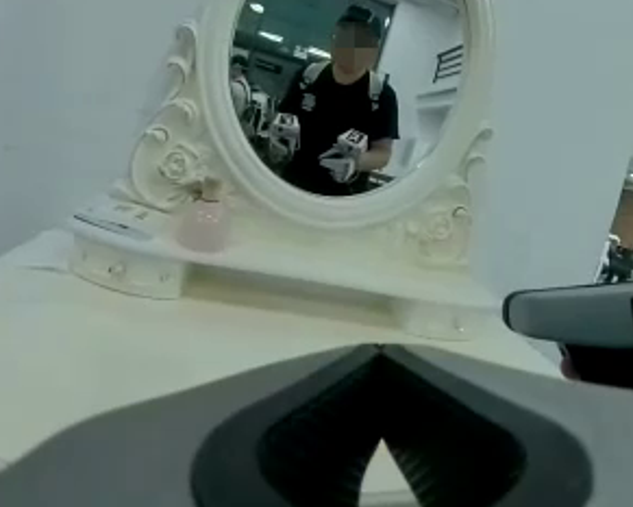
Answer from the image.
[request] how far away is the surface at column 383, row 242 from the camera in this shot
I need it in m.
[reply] 0.631 m.
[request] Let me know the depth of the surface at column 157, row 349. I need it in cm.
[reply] 40.2 cm.
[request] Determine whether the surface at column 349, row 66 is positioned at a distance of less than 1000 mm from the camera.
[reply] Yep.
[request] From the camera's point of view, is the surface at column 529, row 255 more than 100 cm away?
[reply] Nope.
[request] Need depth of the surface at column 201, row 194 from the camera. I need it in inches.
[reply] 18.9 in.
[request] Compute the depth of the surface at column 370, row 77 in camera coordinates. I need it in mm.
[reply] 548 mm.
